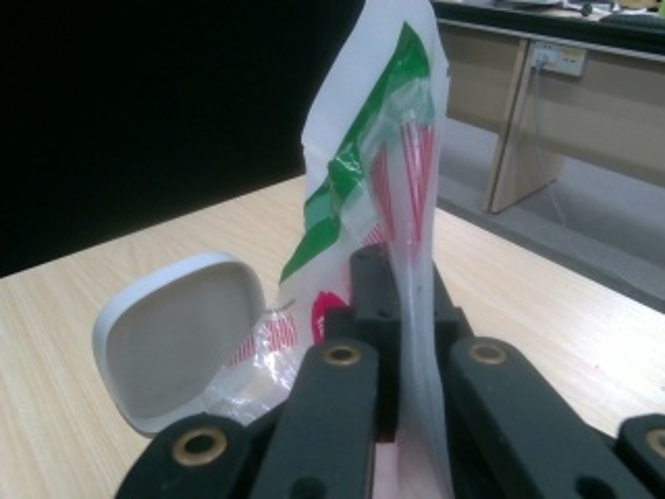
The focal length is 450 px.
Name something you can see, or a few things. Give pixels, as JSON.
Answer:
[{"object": "thin top film", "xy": [393, 156]}]

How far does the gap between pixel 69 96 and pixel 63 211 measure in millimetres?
177

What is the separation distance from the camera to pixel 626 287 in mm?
1587

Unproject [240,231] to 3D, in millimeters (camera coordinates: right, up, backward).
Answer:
(-109, 21, -536)

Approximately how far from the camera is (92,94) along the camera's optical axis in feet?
2.228

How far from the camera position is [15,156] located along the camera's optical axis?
0.651 meters

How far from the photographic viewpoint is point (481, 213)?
1.981 metres

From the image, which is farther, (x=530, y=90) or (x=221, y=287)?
(x=530, y=90)

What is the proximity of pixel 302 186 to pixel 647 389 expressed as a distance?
45.4 cm

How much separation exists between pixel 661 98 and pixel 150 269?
1.573 meters

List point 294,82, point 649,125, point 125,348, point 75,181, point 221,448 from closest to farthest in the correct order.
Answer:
point 221,448 < point 125,348 < point 75,181 < point 294,82 < point 649,125

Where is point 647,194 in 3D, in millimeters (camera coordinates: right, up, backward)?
(1541, 270, -2156)

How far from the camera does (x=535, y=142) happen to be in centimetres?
171.5

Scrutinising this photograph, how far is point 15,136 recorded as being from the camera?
640mm

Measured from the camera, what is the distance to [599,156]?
61.47 inches

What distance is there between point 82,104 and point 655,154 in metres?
1.612

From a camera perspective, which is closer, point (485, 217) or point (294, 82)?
point (294, 82)

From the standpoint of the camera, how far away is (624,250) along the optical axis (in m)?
1.778
